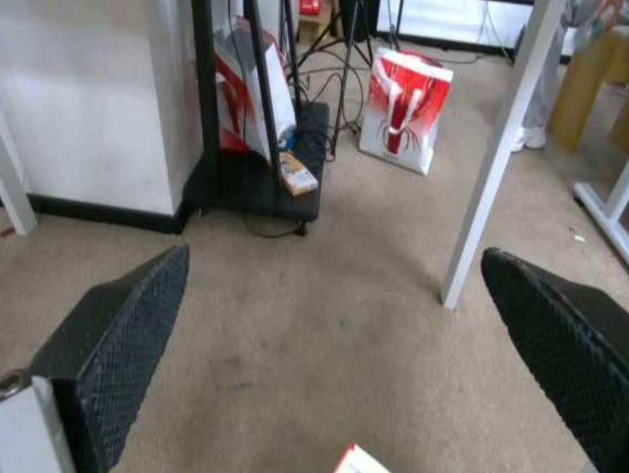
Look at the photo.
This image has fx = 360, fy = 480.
Of the spot at pixel (420, 91) and the bag at (358, 468), nearest the camera position is the bag at (358, 468).
Judging by eye, the spot at pixel (55, 390) is 6.2 cm from the camera.
In this photo, of the spot at pixel (212, 114) and the spot at pixel (628, 226), the one closer to the camera is the spot at pixel (212, 114).
Between the spot at pixel (58, 213) and the spot at pixel (212, 114), the distance is 52.2 cm.
The distance from the camera to the spot at pixel (58, 213) is 102.8 cm.
The spot at pixel (479, 314) has a depth from the camera of 96.9 cm.
